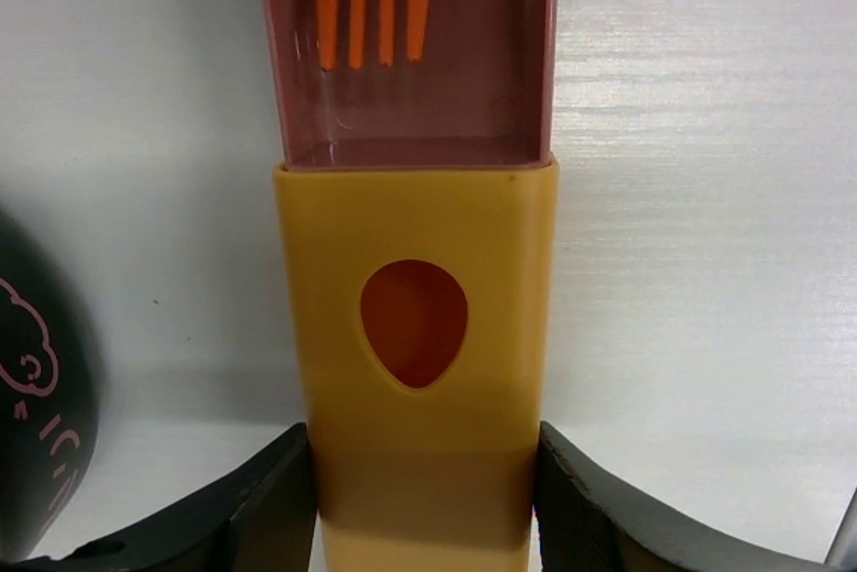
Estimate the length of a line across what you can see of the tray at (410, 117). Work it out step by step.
True span ≈ 5.0 cm
Opposite edges: (276, 82), (552, 82)
Span in the image = 552 - 276 = 276 px
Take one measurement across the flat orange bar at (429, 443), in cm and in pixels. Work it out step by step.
True span ≈ 4.7 cm
Opposite edges: (311, 443), (536, 443)
Span in the image = 536 - 311 = 225 px
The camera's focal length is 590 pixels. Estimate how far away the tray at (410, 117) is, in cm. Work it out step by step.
Distance from the camera = focal length × true span / span in the image = 590 × 5.0 / 276 = 10.7 cm
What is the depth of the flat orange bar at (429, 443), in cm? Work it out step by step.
Distance from the camera = focal length × true span / span in the image = 590 × 4.7 / 225 = 12.3 cm
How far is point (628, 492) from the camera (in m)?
0.098
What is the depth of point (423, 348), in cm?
11.7
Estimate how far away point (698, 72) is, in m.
0.115
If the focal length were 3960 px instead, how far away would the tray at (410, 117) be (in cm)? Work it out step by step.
Distance from the camera = focal length × true span / span in the image = 3960 × 5.0 / 276 = 71.7 cm
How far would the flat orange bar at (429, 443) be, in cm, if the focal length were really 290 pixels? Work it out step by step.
Distance from the camera = focal length × true span / span in the image = 290 × 4.7 / 225 = 6.1 cm
